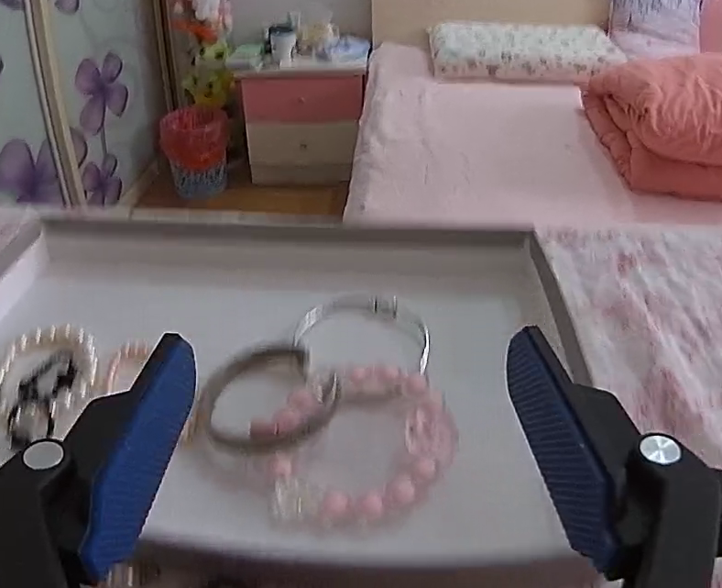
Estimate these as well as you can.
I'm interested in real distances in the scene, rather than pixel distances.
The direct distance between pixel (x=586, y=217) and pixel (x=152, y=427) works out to 102.3 centimeters.
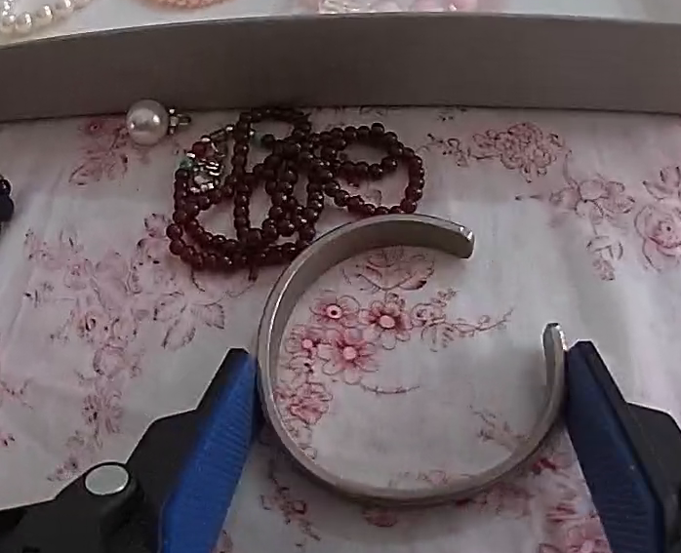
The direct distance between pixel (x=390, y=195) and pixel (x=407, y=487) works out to 7.4 centimeters.
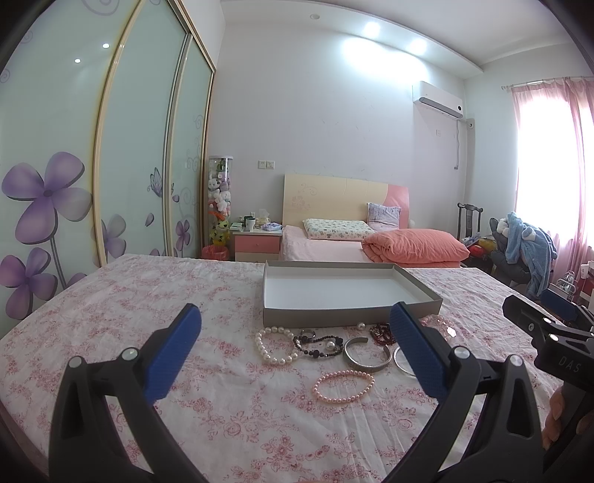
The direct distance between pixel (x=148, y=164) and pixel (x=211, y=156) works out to 98.1 centimeters.
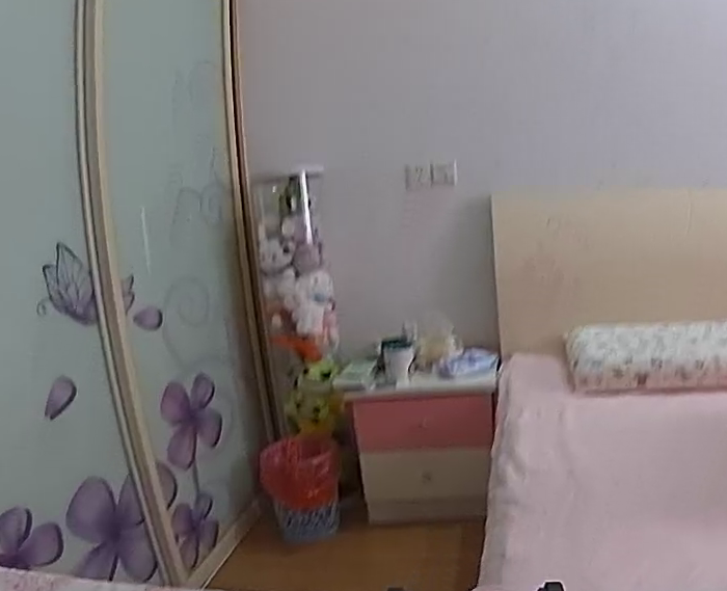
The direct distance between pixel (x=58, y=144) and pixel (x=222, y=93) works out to 92.3 centimeters.
